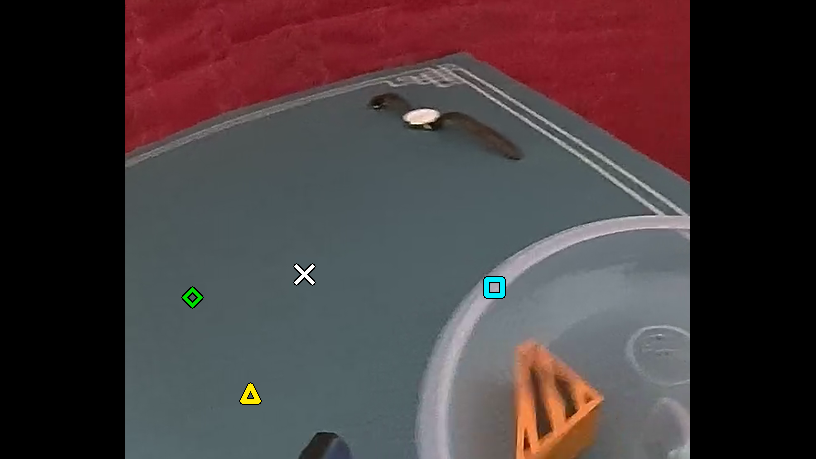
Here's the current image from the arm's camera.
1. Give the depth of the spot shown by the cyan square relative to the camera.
Roughly 20.9 centimetres.
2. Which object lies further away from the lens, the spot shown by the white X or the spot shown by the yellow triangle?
The spot shown by the white X.
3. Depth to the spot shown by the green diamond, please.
Roughly 28.9 centimetres.
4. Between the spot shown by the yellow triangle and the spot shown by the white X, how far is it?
Roughly 8.4 centimetres.
